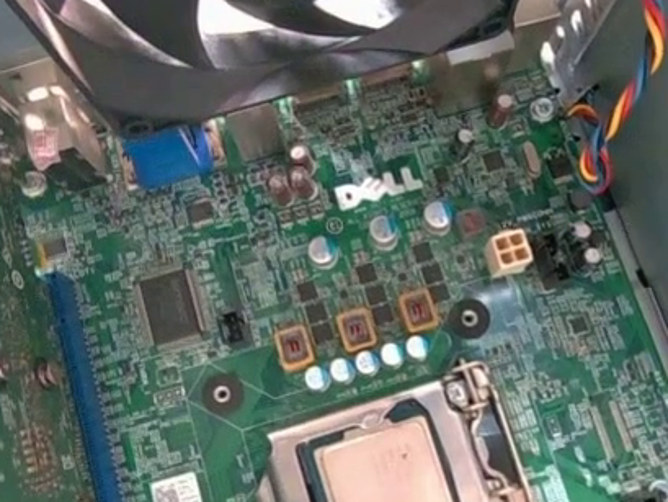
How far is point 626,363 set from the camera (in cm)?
18.2

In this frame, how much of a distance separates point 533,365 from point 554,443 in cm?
2.3

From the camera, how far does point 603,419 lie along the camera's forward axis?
0.18m

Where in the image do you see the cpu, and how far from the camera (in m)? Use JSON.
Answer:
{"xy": [389, 489], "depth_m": 0.170}

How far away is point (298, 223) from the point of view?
197mm

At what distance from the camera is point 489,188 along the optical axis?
0.20 meters

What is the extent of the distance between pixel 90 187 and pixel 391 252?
3.71 inches

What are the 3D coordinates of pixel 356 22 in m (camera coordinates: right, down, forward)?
(0.005, -0.050, 0.144)

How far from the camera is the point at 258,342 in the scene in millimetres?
188

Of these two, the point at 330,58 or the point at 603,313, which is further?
the point at 603,313

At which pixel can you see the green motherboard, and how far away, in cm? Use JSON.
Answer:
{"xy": [245, 339], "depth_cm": 18.7}

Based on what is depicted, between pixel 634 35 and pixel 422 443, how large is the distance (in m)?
0.12

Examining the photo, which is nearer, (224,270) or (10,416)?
(10,416)

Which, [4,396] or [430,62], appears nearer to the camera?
[4,396]

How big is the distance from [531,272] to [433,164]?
4.4 centimetres

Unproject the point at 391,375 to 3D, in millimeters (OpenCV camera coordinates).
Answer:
(17, 36, 184)

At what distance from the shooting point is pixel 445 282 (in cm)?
19.0

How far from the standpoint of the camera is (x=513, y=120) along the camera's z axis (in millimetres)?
203

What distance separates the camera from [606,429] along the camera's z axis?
6.99 inches
